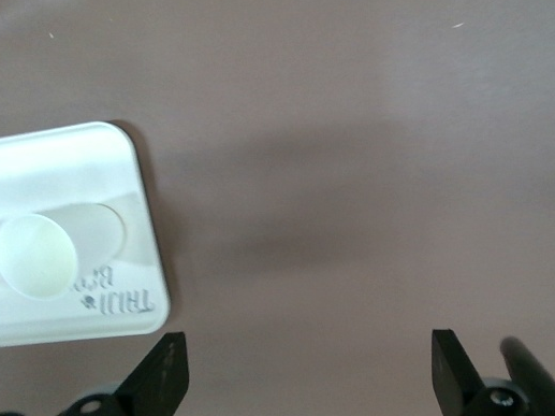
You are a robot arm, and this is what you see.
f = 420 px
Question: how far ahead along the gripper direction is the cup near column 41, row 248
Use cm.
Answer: 20.3 centimeters

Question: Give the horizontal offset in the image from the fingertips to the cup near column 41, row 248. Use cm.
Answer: 25.0 centimeters left

